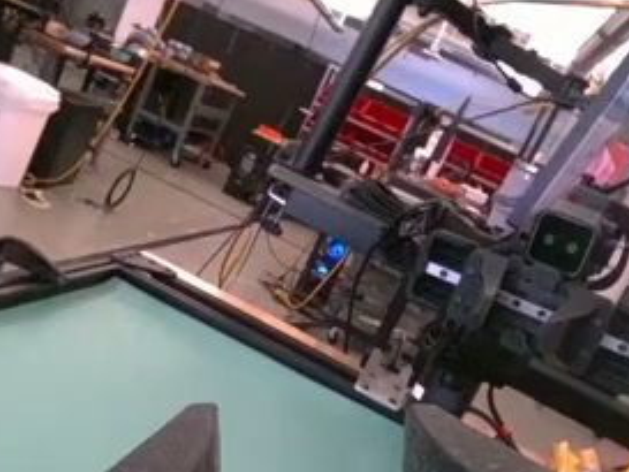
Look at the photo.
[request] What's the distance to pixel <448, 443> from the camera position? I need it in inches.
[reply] 3.6
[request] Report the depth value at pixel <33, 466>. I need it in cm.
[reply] 40.2
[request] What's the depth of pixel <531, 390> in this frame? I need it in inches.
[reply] 42.3
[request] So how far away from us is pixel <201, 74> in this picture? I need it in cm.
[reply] 515.1
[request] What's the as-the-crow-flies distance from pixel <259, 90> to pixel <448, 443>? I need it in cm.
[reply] 534.0
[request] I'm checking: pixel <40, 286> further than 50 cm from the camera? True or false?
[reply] True.
